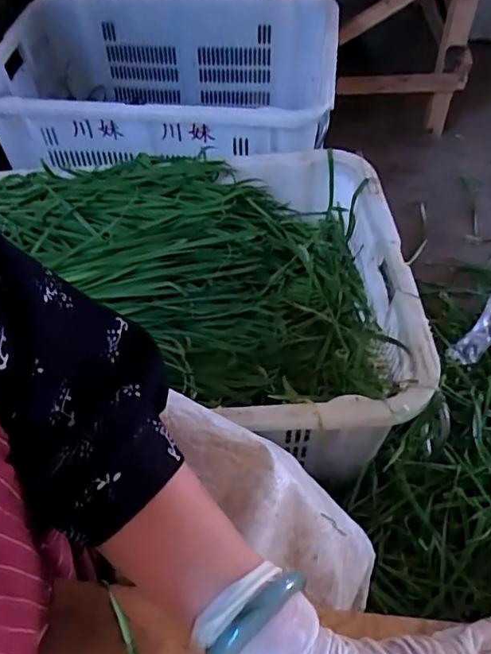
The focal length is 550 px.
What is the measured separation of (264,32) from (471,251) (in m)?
0.66

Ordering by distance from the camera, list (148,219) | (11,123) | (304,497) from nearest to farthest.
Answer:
1. (304,497)
2. (148,219)
3. (11,123)

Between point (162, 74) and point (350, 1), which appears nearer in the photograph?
point (162, 74)

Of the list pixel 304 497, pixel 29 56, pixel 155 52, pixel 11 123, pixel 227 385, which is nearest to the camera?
pixel 304 497

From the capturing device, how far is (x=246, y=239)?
816 mm

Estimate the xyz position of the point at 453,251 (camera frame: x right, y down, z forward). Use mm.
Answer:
(462, -167, 1262)

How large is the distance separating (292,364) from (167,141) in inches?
20.68

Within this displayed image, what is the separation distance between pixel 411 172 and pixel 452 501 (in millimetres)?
922

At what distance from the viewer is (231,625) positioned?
251 millimetres

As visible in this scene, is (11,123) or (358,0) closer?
(11,123)

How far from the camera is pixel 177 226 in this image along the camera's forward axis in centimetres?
79.5

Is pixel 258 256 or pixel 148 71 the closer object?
pixel 258 256

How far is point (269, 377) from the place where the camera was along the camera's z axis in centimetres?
68.9

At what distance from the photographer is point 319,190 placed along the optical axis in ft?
2.97

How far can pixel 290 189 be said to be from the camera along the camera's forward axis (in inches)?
35.41

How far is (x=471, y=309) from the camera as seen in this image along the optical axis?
1139 mm

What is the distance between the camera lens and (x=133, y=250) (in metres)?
0.76

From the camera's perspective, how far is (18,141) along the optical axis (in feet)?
3.51

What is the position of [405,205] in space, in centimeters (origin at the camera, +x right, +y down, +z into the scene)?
(39.4, -29.9, 140.0)

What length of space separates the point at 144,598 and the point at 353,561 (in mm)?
214

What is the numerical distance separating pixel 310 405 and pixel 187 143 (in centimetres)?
61.7

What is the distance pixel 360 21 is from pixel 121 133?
0.72 meters

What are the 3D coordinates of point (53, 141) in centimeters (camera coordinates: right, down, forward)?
(-36.4, -35.0, 104.2)
